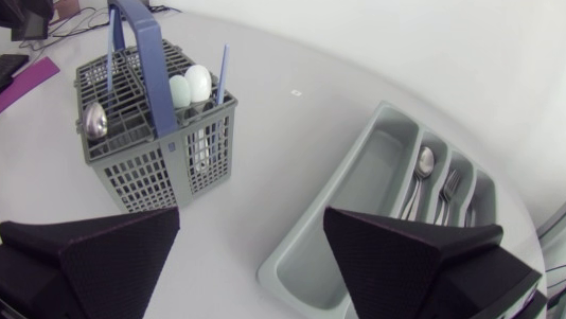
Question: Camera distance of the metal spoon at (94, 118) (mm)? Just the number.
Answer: 150

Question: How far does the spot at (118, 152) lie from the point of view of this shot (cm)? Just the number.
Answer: 15.9

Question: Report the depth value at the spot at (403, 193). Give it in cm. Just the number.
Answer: 27.2

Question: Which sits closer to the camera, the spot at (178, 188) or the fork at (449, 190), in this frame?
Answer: spot at (178, 188)

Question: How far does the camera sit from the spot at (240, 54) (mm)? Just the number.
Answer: 556

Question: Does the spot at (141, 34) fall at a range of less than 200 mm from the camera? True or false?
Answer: true

